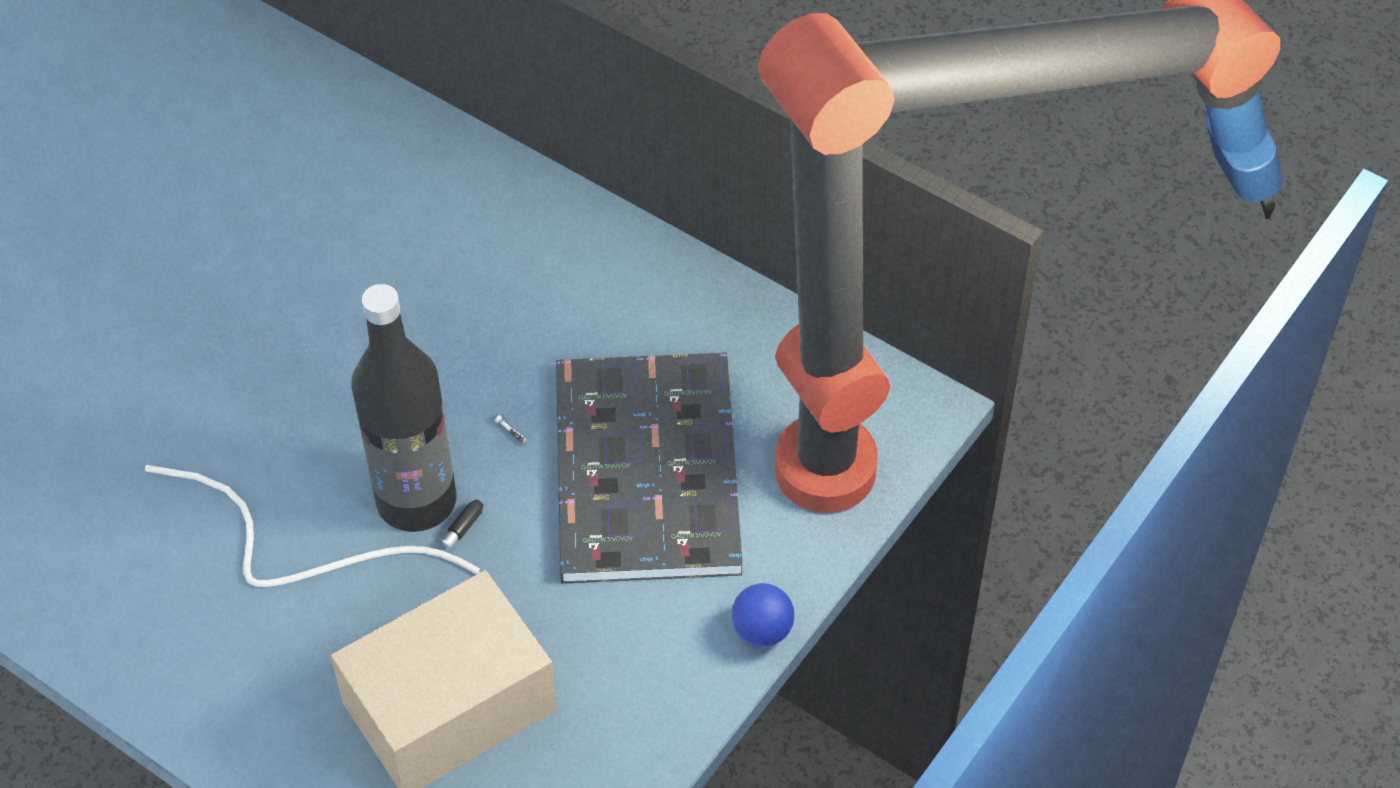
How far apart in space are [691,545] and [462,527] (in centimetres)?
21.3

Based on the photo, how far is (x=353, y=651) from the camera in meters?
2.020

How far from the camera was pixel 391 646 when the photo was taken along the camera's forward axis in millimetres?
2023

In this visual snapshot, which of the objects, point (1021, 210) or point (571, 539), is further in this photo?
point (1021, 210)

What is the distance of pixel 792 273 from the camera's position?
2339mm

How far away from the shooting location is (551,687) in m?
2.046

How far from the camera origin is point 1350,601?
310.2cm

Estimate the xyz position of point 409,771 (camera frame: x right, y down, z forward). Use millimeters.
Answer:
(-246, 320, 2004)

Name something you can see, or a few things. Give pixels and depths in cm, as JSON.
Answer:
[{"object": "book", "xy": [646, 469], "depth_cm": 221.3}, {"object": "bottle", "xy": [402, 421], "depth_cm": 205.3}]

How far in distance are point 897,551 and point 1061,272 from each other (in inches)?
37.85

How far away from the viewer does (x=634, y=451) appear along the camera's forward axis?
2225 millimetres

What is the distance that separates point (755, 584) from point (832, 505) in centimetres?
13.1

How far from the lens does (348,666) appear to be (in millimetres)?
2012

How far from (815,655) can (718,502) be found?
736 mm

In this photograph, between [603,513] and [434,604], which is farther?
[603,513]

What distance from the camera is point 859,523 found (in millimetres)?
2198

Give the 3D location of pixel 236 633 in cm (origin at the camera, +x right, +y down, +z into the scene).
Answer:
(-41.8, 21.6, 213.1)
